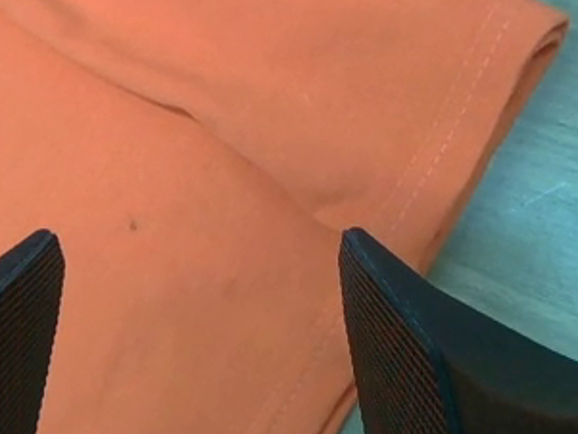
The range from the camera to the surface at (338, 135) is 239mm.
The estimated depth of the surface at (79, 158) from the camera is 264mm.
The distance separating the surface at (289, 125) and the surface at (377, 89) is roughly 30mm.
